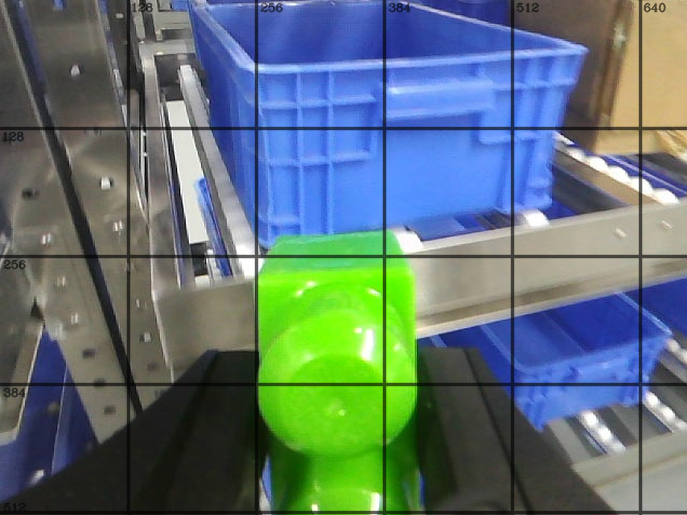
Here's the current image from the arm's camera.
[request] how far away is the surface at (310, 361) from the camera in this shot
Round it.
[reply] ~9cm
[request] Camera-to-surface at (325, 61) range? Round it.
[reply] ~85cm
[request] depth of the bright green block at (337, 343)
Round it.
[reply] ~9cm
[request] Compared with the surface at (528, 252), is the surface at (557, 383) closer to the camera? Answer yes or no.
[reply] No
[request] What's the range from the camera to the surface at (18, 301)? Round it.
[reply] ~60cm
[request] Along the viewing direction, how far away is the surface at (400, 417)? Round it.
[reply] ~9cm
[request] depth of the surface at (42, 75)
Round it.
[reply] ~41cm
